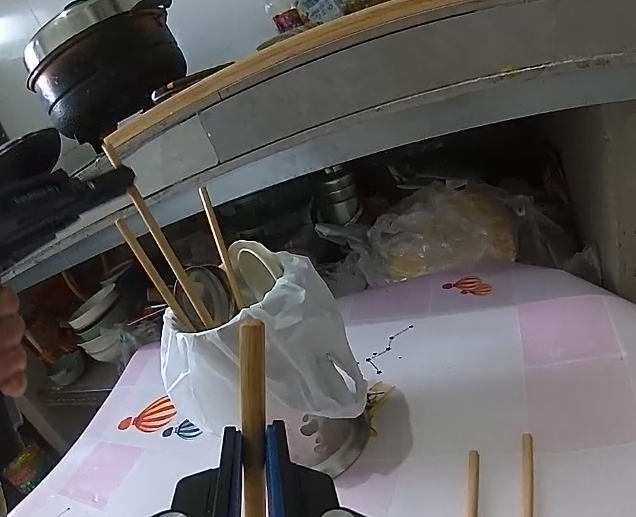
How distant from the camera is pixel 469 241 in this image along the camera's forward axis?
0.526 m

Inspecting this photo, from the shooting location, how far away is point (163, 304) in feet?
2.646

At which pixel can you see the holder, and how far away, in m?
(308,361), 0.282 m

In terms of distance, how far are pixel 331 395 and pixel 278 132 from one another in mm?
236

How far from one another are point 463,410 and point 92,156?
1.168 m

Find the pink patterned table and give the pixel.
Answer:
[607, 432]

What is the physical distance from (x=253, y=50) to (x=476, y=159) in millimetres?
521

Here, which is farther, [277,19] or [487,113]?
[277,19]

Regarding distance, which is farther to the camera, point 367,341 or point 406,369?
point 367,341

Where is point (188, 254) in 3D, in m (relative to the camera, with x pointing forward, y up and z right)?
(0.973, 0.013, -0.298)

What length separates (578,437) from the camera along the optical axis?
0.264 meters

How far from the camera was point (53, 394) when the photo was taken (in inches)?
37.43

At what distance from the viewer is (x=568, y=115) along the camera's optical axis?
1.511ft

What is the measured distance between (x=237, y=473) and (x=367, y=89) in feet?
1.084

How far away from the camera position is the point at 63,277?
113.5 cm

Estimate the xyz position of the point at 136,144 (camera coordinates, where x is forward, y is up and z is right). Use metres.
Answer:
(0.430, 0.129, -0.190)

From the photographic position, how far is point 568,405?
0.967ft

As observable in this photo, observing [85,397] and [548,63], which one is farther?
[85,397]

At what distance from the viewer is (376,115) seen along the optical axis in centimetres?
35.9
